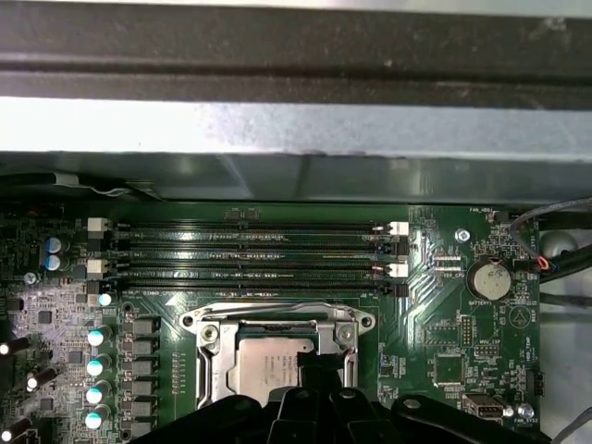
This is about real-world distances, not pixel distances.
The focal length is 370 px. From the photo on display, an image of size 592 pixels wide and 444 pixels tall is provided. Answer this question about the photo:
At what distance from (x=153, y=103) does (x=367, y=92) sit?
27 mm

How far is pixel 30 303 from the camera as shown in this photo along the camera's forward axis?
190 millimetres

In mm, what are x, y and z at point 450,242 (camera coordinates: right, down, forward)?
(83, 9, 198)

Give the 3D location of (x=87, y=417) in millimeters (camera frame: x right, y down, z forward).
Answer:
(-104, 95, 181)

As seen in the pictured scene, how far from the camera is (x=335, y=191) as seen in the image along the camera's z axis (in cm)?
16.2

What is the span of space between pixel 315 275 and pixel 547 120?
0.152m

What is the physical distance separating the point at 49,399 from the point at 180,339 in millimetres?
74

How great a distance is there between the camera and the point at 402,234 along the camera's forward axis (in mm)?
180

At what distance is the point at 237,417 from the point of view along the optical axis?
0.321 feet

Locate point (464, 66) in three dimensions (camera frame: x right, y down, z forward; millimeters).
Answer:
(21, -20, 46)

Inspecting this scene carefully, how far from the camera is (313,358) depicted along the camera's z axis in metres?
0.147

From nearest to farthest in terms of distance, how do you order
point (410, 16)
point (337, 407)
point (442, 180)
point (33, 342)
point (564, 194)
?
point (410, 16) < point (337, 407) < point (442, 180) < point (564, 194) < point (33, 342)

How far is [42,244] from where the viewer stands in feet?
0.626

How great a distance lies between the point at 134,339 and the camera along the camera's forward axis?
0.186 meters

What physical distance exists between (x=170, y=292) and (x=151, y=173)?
72 mm

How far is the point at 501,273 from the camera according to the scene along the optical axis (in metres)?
0.192

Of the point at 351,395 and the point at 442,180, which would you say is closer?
the point at 351,395

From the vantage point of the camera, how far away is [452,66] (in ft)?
0.151

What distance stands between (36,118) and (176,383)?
0.176 m

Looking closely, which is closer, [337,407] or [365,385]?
[337,407]

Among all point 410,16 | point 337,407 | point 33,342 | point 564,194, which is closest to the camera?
point 410,16
